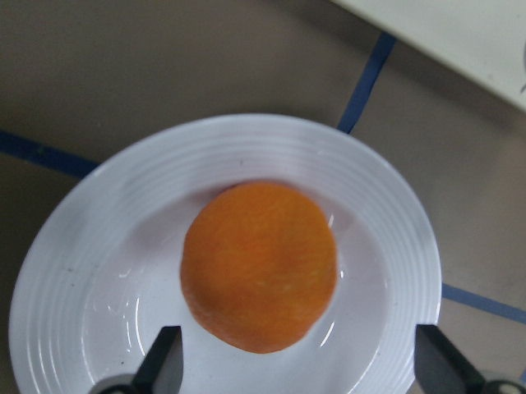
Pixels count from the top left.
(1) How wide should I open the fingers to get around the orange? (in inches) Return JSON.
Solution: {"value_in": 3.1}
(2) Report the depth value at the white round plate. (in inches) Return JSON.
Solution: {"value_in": 7.4}
